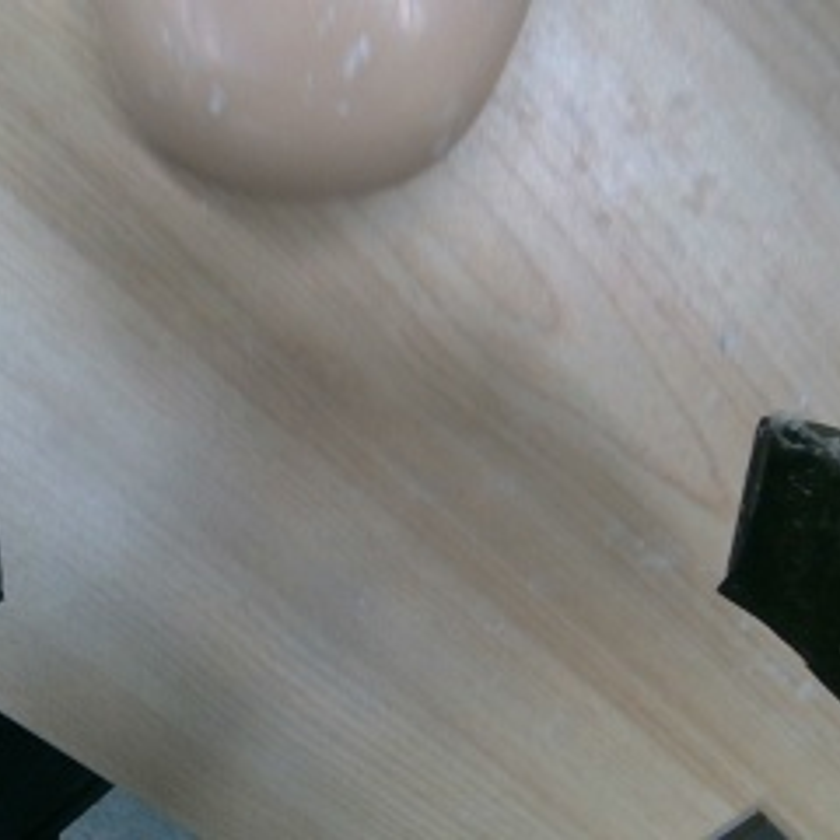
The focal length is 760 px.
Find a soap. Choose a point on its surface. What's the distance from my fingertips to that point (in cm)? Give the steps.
Where the fingertips would meet: at (380, 463), depth ~ 11.2 cm
Soap: at (309, 89), depth ~ 9.1 cm
Ahead = object depth - fingertip depth = 9.1 - 11.2 = -2.1 cm
Right of the fingertips ~ -1.0 cm
Down from the fingertips ~ -4.6 cm
Distance = sqrt(ahead**2 + right**2 + down**2) = sqrt((-2.1)**2 + (-1.0)**2 + (-4.6)**2) = 5.2 cm
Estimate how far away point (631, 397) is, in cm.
13.1
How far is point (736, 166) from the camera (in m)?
0.12
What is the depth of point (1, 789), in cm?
15.4
